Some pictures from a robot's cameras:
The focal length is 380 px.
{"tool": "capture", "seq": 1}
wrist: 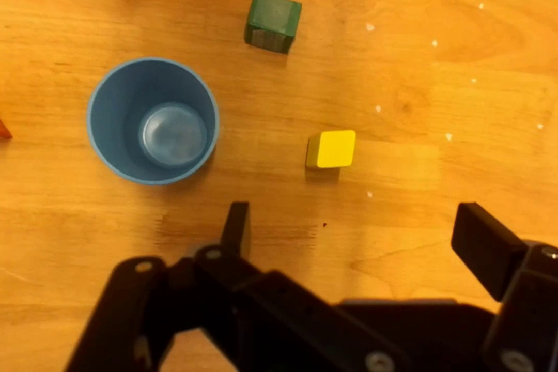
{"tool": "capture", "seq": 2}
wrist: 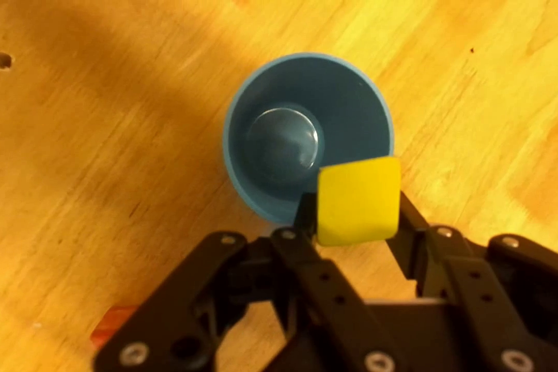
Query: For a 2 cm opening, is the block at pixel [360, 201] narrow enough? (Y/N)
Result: N
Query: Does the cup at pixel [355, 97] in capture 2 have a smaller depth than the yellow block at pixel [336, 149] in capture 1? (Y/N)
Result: Y
